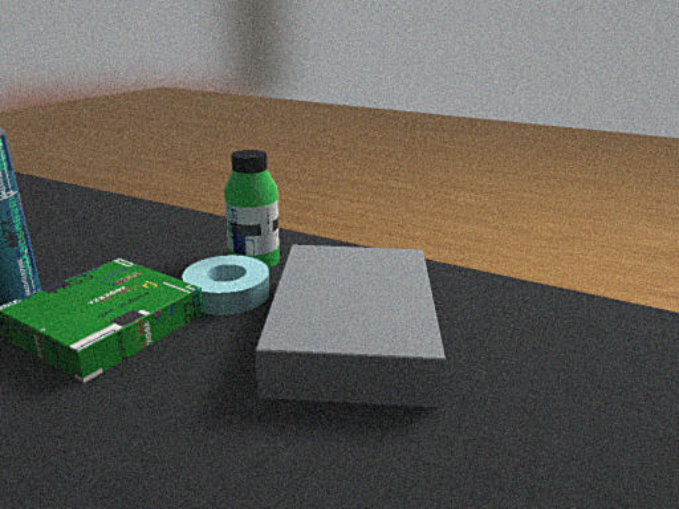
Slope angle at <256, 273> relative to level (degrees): 0 degrees
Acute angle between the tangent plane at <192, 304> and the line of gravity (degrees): 0 degrees
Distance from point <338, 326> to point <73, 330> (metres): 0.169 m
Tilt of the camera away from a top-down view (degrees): 66 degrees
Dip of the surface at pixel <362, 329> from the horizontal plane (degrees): 0 degrees
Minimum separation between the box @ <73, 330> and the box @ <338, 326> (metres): 0.060 m
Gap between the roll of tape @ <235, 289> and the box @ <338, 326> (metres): 0.016 m
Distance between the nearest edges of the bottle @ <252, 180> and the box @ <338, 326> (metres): 0.036 m
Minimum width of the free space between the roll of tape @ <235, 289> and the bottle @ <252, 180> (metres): 0.011 m
